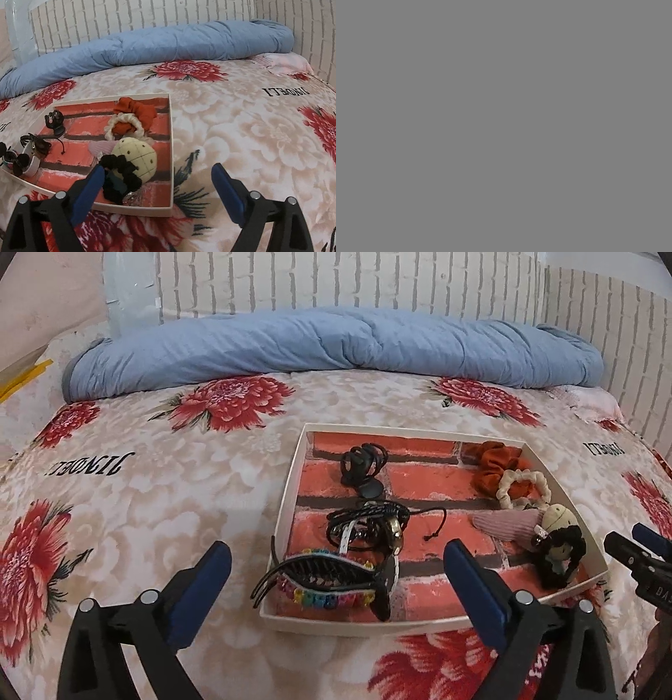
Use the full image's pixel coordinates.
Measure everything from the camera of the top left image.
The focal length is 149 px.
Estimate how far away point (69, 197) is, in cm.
6.9
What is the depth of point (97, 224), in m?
0.139
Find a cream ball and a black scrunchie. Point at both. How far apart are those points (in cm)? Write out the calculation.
Cream ball: at (137, 155), depth ≈ 17.1 cm
Black scrunchie: at (121, 177), depth ≈ 16.0 cm
Gap in the image plane ≈ 3.1 cm
Depth gap = 17.1 - 16.0 = 1.1 cm
Distance = √(gap in the image plane² + depth gap²) = √(3.1² + 1.1²) = 3.3 cm
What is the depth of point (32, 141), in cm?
19.7
